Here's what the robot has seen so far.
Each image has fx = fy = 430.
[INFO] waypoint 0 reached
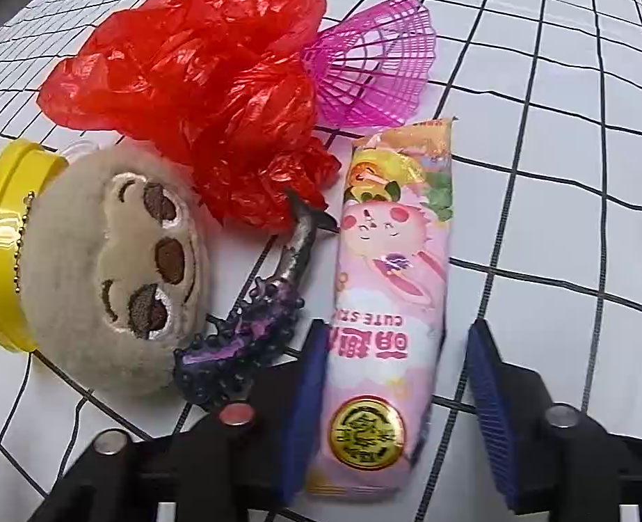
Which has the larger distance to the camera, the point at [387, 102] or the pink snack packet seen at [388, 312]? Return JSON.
{"value": "point at [387, 102]"}
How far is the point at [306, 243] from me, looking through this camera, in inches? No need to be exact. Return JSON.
{"value_in": 5}
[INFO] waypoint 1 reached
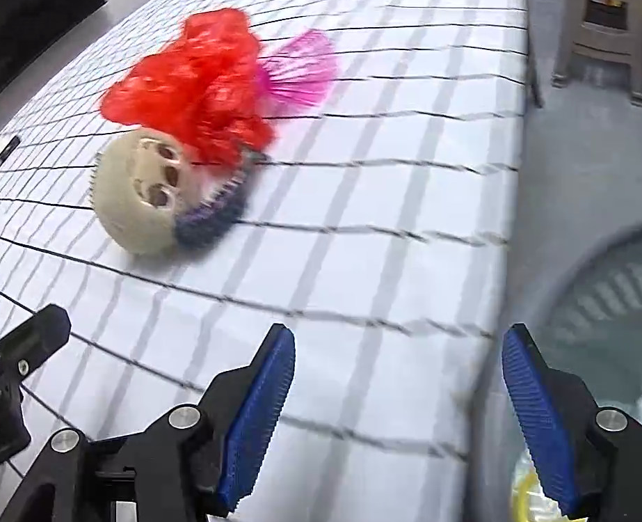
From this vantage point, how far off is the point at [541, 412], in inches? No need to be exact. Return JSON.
{"value_in": 3}
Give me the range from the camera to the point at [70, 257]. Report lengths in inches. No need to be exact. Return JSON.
{"value_in": 11}
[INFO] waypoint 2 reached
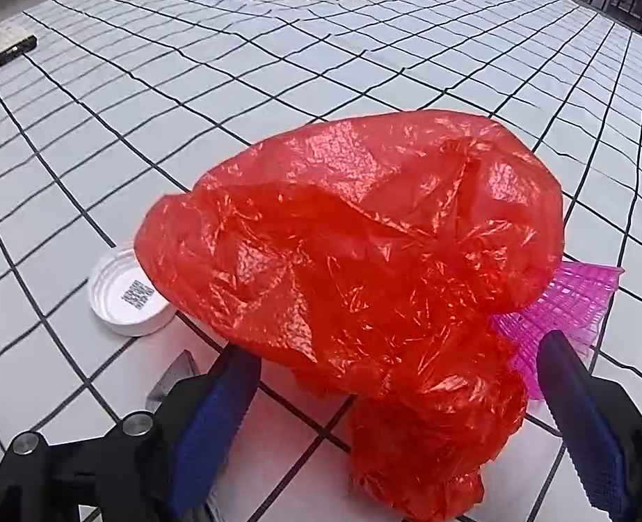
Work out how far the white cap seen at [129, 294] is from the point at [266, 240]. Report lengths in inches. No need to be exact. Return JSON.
{"value_in": 4}
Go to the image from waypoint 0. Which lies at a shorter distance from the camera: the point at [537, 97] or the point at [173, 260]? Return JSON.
{"value": "point at [173, 260]"}
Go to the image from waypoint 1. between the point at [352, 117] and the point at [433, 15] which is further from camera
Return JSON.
{"value": "point at [433, 15]"}
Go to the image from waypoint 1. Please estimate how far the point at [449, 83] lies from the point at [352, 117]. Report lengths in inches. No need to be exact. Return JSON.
{"value_in": 3}
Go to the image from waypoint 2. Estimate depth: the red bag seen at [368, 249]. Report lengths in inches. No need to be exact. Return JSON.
{"value_in": 3}
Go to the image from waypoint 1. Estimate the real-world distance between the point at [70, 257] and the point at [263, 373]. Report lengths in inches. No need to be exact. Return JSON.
{"value_in": 9}
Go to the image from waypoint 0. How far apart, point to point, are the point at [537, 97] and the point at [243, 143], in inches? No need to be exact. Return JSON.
{"value_in": 6}
